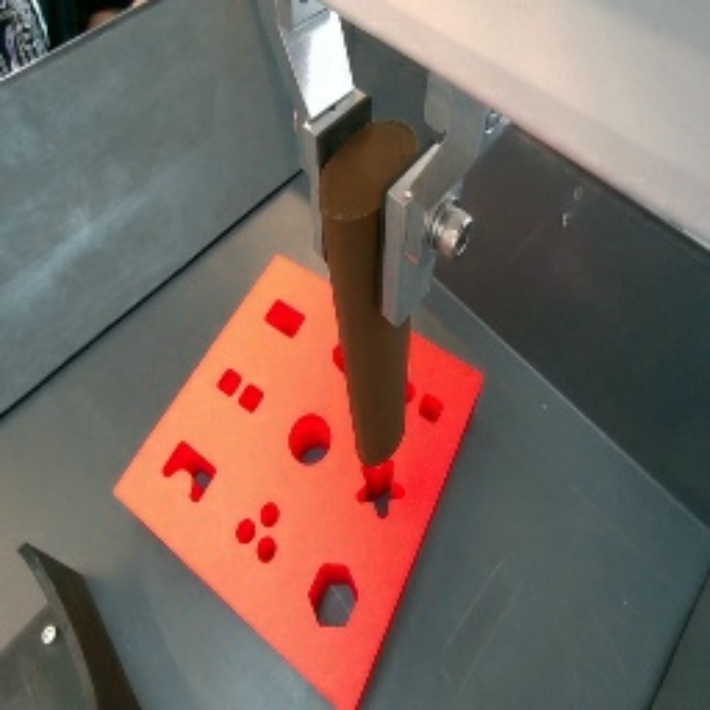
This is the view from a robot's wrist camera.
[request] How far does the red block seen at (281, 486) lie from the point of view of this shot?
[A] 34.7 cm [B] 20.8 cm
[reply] A
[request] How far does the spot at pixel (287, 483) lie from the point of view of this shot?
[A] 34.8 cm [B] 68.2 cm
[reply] A
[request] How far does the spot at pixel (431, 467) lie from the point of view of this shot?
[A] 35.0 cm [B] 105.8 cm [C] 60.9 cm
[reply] A
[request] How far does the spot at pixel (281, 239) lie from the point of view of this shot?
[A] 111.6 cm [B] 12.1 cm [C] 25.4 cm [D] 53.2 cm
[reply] D
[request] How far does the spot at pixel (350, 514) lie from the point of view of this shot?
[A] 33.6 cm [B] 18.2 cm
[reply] A
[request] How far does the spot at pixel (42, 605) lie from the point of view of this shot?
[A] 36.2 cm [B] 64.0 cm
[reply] A
